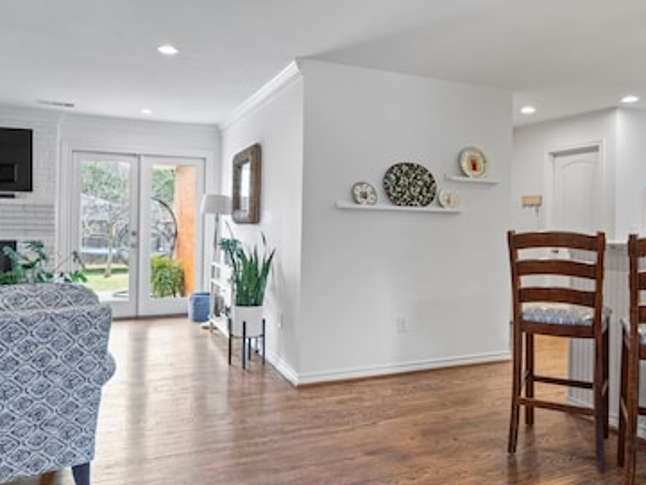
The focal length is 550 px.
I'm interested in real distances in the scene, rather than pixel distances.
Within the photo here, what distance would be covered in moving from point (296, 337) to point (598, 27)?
2.84m

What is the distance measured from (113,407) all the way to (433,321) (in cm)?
238

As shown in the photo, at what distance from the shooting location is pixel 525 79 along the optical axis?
4.33 m

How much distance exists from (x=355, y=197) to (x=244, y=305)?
1283 mm

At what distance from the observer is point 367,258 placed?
4194 mm

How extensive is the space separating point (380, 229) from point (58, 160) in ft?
13.5

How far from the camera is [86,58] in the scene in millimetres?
4129

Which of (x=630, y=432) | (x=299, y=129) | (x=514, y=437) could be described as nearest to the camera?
(x=630, y=432)

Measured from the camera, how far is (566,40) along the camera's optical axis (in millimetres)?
3371

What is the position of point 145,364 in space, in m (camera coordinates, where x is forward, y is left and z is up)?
(4.63, 1.42, -0.98)

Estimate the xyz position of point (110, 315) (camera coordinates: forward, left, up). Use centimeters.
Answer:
(237, 88, -30)

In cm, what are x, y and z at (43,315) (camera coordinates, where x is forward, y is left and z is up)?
(218, 105, -27)

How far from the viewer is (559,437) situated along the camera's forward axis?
302cm

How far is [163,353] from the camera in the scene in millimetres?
4983

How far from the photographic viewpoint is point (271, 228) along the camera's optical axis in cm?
471

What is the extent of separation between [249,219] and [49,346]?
9.93 feet

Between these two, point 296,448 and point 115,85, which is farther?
point 115,85

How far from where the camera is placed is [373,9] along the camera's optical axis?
2978mm

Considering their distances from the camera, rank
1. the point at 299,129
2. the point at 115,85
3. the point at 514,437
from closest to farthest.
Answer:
the point at 514,437, the point at 299,129, the point at 115,85

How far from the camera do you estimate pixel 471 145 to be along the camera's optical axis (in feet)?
14.9

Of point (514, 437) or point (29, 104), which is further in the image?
point (29, 104)

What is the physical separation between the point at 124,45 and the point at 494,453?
3.41 meters

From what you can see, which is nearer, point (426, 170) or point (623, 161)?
point (426, 170)
